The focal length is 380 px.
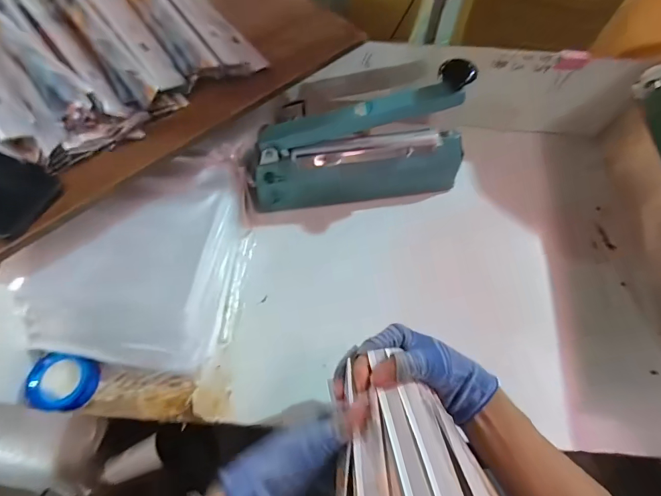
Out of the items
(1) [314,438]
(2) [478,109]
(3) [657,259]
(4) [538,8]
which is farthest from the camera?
(4) [538,8]

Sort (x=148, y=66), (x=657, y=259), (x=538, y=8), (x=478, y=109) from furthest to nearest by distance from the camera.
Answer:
(x=538, y=8) > (x=478, y=109) > (x=657, y=259) > (x=148, y=66)

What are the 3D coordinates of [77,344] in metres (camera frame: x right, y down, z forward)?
(-0.302, 0.115, 0.456)

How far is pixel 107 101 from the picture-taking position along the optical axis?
421 millimetres

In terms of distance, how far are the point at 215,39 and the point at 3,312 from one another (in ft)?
1.33

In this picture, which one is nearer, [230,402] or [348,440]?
[348,440]

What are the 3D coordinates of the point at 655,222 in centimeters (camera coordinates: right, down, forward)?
(46.4, -3.7, 54.6)

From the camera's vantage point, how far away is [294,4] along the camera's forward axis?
1.978 ft

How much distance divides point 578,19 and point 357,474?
1320 millimetres

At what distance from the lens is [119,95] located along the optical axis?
441mm

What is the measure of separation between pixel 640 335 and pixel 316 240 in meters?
0.45

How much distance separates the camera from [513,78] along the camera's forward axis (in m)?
0.61

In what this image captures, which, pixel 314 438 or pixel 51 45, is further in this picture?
pixel 51 45

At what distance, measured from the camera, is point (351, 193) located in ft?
1.90

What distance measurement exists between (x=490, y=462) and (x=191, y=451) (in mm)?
448

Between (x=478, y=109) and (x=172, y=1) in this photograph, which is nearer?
(x=172, y=1)

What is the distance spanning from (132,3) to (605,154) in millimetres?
771

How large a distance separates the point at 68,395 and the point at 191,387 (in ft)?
0.44

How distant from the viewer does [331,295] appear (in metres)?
0.51

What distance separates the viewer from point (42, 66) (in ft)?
1.35

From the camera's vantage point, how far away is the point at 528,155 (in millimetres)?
637

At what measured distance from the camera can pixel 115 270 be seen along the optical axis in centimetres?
46.0

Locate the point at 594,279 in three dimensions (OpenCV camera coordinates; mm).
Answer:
(378, 46, 549)
